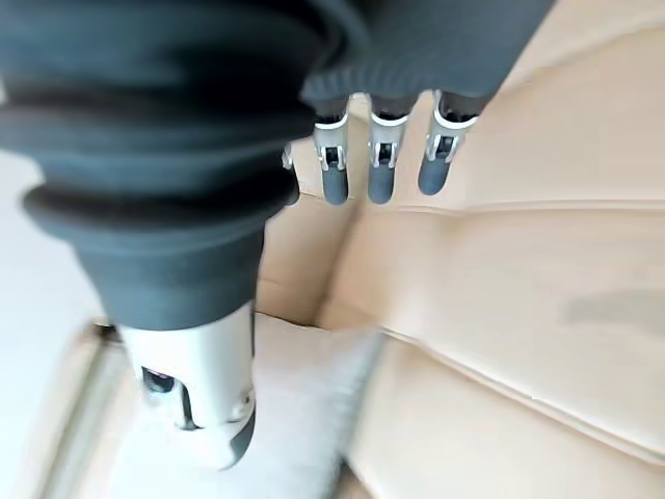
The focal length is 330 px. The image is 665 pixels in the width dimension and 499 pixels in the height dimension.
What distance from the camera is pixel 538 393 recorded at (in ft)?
0.97

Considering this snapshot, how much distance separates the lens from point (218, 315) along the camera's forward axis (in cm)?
6.5

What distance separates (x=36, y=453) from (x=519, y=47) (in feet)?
3.06

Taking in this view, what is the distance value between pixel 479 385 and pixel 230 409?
1.119 feet

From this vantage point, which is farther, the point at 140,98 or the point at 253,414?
the point at 253,414

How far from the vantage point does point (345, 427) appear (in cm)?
49.8

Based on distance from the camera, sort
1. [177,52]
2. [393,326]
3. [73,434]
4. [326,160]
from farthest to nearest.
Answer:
[73,434]
[393,326]
[326,160]
[177,52]

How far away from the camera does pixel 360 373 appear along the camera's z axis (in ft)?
1.66

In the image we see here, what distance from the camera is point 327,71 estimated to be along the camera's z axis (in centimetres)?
6.4

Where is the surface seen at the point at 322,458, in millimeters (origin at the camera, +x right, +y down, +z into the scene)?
(7, 291, 494)

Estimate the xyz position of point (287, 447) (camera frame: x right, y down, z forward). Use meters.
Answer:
(-0.046, 0.273, 0.493)

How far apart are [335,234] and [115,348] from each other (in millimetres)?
528

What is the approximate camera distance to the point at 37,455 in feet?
2.12

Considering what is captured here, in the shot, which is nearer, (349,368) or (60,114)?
(60,114)

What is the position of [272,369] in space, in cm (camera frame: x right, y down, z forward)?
(-7.3, 16.8, 52.8)

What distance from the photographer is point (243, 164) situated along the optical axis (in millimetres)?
56

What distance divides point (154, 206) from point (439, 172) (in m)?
0.15

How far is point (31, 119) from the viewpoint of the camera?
45 mm

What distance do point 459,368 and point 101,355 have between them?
26.40 inches

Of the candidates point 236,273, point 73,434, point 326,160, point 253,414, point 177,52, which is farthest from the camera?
point 73,434

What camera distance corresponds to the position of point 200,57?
43 mm
